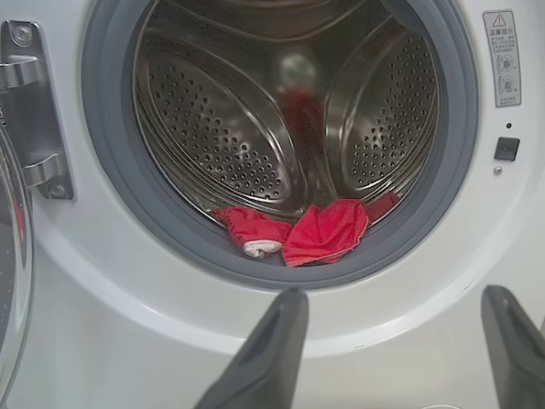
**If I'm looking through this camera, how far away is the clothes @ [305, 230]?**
Maybe 0.48 m.

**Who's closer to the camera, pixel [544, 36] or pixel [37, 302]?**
Pixel [544, 36] is closer to the camera.

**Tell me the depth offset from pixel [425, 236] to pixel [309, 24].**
About 0.20 m further away.

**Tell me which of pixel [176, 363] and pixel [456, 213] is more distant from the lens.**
I'd go with pixel [176, 363].

